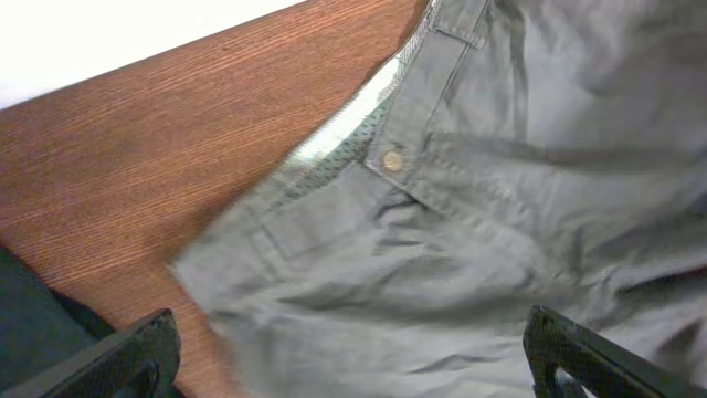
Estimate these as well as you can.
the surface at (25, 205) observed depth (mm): 274
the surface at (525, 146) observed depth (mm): 296
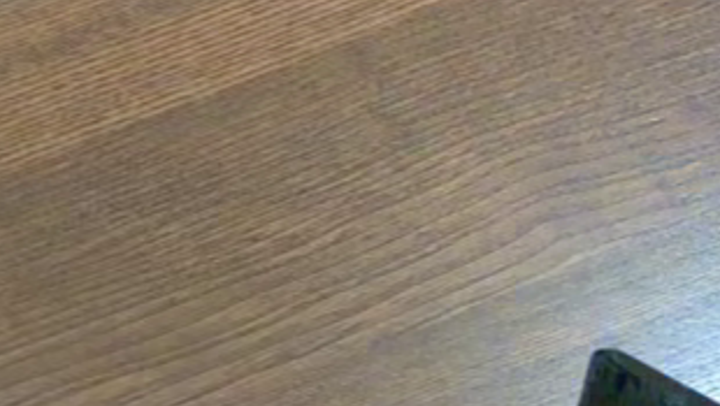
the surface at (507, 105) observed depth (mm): 290
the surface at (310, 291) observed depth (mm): 276
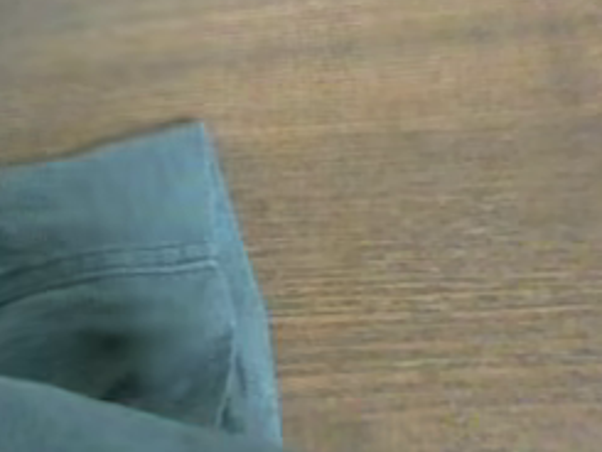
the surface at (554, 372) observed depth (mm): 268
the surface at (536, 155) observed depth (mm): 299
